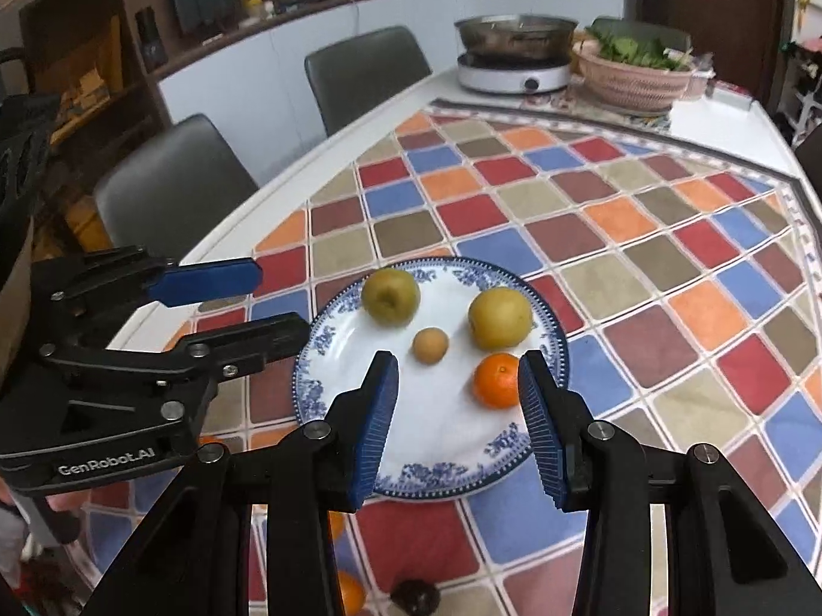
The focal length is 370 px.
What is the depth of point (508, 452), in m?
0.22
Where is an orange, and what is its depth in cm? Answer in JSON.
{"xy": [496, 380], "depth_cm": 23.8}
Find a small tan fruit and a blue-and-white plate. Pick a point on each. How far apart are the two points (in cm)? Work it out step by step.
Small tan fruit: pixel (430, 345), depth ~ 27.4 cm
Blue-and-white plate: pixel (441, 460), depth ~ 22.2 cm
Offset in the image plane ~ 7.1 cm
Depth offset = 27.4 - 22.2 = 5.2 cm
Total distance = sqrt(offset in the image plane**2 + depth offset**2) = sqrt(7.1**2 + 5.2**2) = 8.8 cm
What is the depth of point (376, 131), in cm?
62.7
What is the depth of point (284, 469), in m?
0.06
